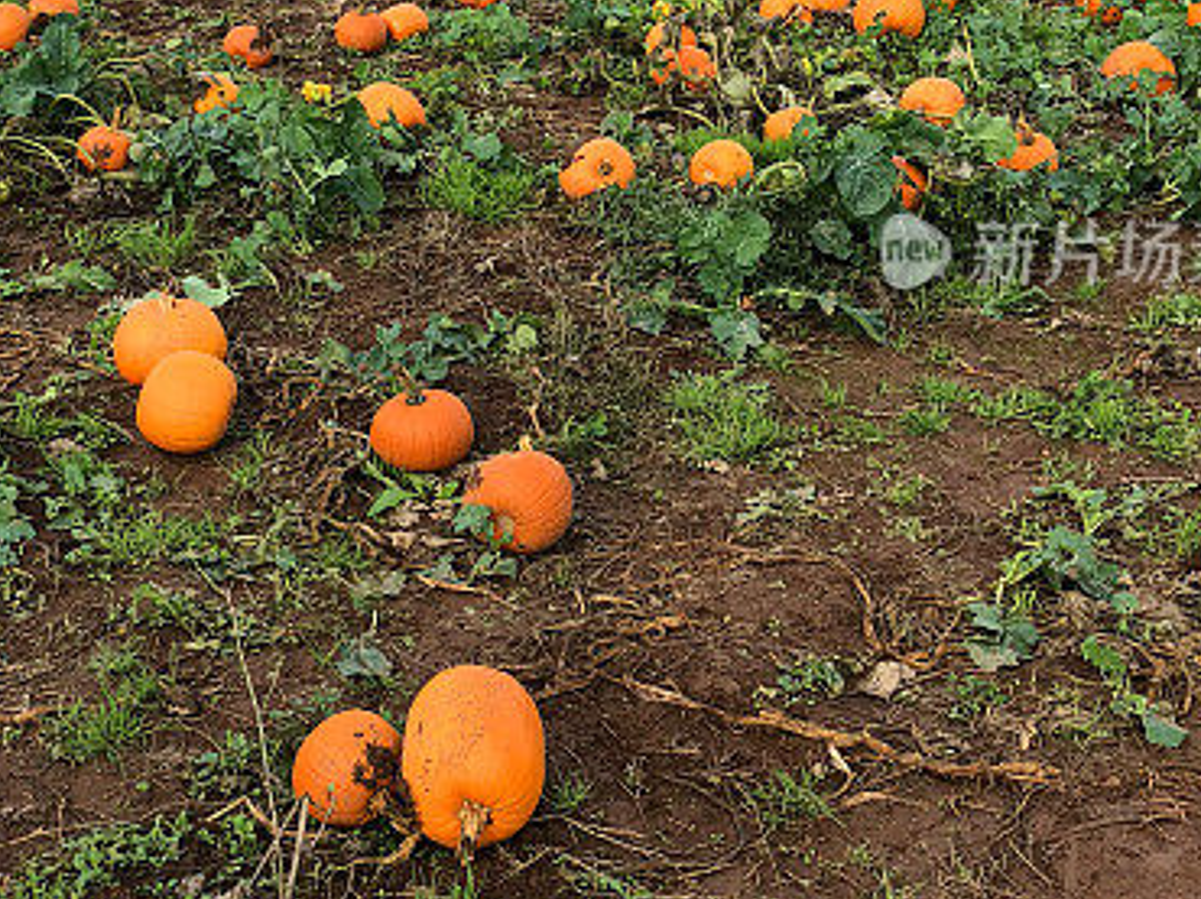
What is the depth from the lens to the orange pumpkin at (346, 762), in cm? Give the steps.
Edge pixels: (346, 710), (346, 829)
Actual size across the view: about 29.1 cm
Apparent size = 829 - 710 = 119 px
Focal length: about 1540 px
Distance from the camera = focal length * actual size / apparent size = 1540 * 29.1 / 119 = 376.6 cm
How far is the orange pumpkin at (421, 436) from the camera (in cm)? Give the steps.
Edge pixels: (368, 431), (474, 431)
Actual size across the view: about 35.0 cm
Apparent size = 474 - 368 = 106 px
Distance from the camera = focal length * actual size / apparent size = 1540 * 35.0 / 106 = 508.5 cm
